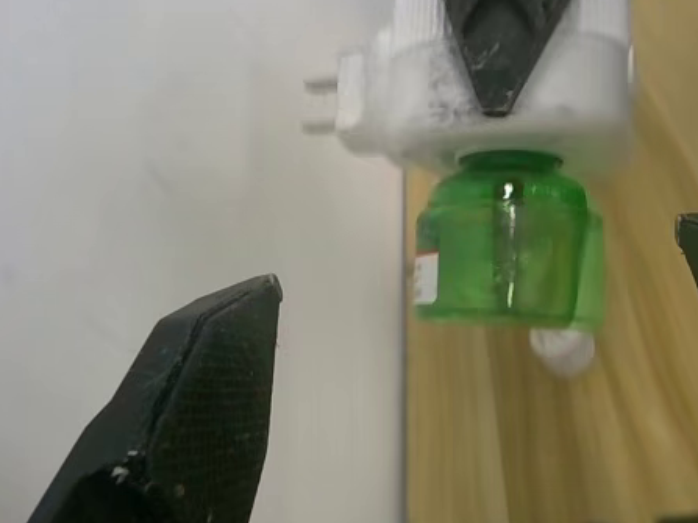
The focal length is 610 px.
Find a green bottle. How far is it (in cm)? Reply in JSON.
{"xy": [509, 247], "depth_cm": 10.9}
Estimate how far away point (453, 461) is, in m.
0.298
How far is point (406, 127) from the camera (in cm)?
11.2
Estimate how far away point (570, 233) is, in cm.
10.2
